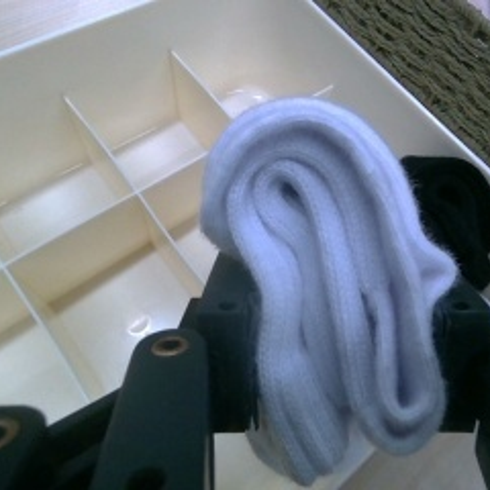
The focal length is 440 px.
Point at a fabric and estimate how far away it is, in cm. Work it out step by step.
Pixel: (309, 213)
Edge pixels: (262, 298), (447, 256)
Apparent size = √((447 − 262)² + (298 − 256)²) = 190 px
Physical size ≈ 3.5 cm
Depth = focal length × physical size ÷ apparent size = 440 × 3.5 ÷ 190 = 8.1 cm
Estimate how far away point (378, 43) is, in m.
0.302
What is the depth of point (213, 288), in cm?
8.3
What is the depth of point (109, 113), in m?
0.225
